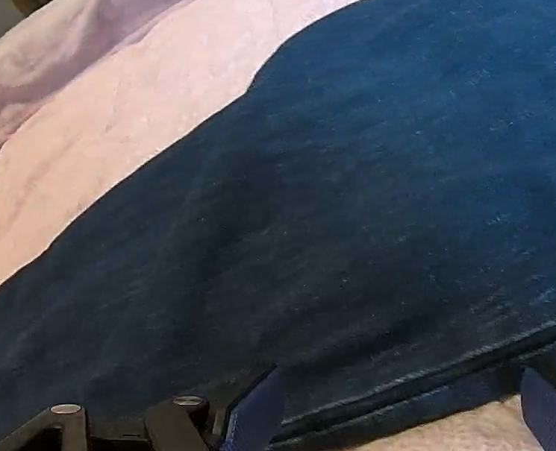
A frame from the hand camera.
- Along the viewing direction, how far away is point (319,200)? No need to be exact. Use a full sentence.
- Point (319,200) appears at a camera distance of 218 mm.
- Depth to point (369,103), please. No need to be exact. Use a full sentence.
- Relative to the camera, point (369,103) sits at a depth of 239 mm.
- Say the depth of point (446,334). No need to be exact. Use a full sentence.
- From the viewpoint of this photo, point (446,334) is 163 mm away.
- Estimate the camera's range to point (54,80). No need to be exact. Use a full sentence.
- Point (54,80) is at a depth of 668 mm.
- Please report the distance between the lens and point (296,211). No need to be exact. Use a full sentence.
- Relative to the camera, point (296,211) sits at a depth of 221 mm.
- Could you work out the distance between point (112,150) and point (369,103)? No need to be exact. Use a full sentence.
- The estimated distance from point (369,103) to point (112,150) is 308 mm.
- hey which is further back, point (33,147) or point (112,150)
Use a full sentence.
- Comparing point (33,147) with point (112,150), the object at greater depth is point (33,147).
- How far is point (319,200) to point (54,80)? No need to be exact. Use a full sentence.
- The distance of point (319,200) from point (54,80) is about 578 mm.
